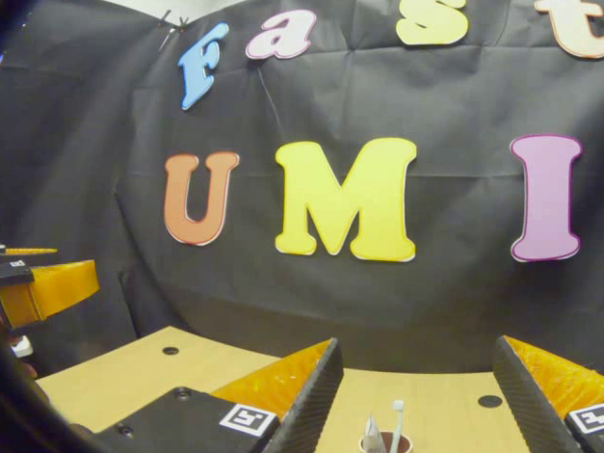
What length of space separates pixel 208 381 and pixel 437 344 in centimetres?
58.7

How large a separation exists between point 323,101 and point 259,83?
237 mm

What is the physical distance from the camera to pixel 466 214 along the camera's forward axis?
596 mm

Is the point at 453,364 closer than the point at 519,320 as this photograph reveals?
No

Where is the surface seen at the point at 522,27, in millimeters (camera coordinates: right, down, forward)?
(521, -621, 507)

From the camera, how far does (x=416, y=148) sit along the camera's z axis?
651mm

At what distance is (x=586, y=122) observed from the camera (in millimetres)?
437

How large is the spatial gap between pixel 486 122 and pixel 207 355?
1.00m

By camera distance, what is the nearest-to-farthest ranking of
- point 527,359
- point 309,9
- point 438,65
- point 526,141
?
point 527,359, point 526,141, point 438,65, point 309,9

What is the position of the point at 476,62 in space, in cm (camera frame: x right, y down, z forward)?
(39.4, -47.3, 58.1)

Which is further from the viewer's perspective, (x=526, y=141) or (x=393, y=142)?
(x=393, y=142)

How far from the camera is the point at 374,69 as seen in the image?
0.70m

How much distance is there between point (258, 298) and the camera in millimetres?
823

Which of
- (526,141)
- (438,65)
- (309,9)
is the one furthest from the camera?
(309,9)

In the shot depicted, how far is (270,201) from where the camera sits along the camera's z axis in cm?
80.7

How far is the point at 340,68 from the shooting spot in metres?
0.75

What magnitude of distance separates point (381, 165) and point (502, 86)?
0.37 metres

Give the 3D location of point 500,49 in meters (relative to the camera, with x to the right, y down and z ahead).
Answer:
(0.454, -0.522, 0.546)

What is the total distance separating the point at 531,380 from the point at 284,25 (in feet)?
3.68

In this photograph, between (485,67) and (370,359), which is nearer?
(485,67)

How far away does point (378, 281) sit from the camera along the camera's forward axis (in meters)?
0.70

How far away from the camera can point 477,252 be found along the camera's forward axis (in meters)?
0.59

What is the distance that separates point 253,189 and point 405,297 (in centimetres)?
49.3
